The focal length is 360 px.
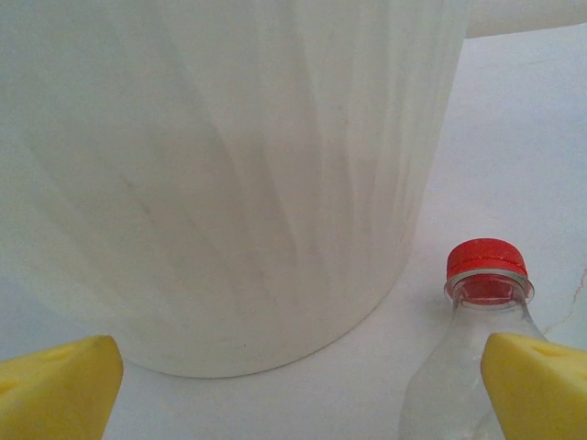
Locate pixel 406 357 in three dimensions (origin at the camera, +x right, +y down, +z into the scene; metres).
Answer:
(0.051, 0.063, 0.162)

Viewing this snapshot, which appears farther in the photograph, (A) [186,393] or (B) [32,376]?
(A) [186,393]

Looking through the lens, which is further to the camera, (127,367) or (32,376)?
(127,367)

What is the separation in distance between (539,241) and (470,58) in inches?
9.14

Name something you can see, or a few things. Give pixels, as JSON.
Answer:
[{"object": "bin", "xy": [230, 183]}, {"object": "red-capped clear bottle", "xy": [481, 316]}]

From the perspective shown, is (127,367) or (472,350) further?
(127,367)

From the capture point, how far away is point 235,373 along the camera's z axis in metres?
0.160

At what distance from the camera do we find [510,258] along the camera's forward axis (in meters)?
0.142

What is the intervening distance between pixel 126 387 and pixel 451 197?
0.210 m

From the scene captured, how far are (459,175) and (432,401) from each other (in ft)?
0.485

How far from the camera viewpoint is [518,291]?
0.448 feet

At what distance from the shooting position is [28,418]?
2.54 inches

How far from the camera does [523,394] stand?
0.256 ft

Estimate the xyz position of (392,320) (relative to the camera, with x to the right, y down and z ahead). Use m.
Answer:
(0.048, 0.049, 0.175)

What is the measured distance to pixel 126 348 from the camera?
0.488 ft

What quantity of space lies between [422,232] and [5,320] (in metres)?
0.249

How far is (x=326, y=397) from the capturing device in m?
0.156

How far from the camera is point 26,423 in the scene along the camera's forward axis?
0.210 ft
